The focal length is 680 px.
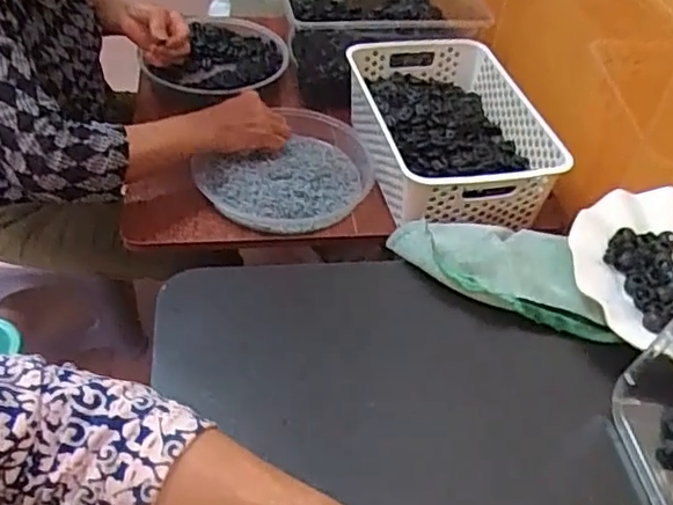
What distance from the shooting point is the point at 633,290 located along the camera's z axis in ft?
1.68

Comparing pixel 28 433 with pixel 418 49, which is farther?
pixel 418 49

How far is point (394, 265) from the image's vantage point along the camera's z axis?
52.8 cm

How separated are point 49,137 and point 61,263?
0.39 metres

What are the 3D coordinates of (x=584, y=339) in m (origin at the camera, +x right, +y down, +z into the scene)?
(0.175, 0.062, 0.484)

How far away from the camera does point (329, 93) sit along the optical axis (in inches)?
44.73

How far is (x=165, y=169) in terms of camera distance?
0.90 metres

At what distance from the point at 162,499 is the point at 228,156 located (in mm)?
631

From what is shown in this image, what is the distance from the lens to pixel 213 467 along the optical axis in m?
0.34

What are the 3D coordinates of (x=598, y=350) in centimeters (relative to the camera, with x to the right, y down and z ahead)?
(18.2, 6.8, 47.8)

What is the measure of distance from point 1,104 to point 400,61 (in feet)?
1.92

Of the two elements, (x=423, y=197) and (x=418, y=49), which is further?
(x=418, y=49)

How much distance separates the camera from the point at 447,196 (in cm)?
80.8

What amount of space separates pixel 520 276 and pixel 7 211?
0.82 m

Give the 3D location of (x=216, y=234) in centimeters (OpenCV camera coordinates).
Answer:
(-15.4, -2.3, 86.9)

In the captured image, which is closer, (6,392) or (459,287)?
(6,392)

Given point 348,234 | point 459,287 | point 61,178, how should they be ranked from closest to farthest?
point 459,287
point 61,178
point 348,234

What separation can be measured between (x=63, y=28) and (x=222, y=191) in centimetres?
34.8

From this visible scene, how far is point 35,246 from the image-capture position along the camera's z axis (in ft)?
3.46

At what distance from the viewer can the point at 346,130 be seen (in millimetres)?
1029

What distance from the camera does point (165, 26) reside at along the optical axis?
107.1 centimetres

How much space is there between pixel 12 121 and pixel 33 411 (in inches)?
19.94

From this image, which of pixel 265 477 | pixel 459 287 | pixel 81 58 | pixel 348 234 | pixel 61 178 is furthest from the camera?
pixel 81 58
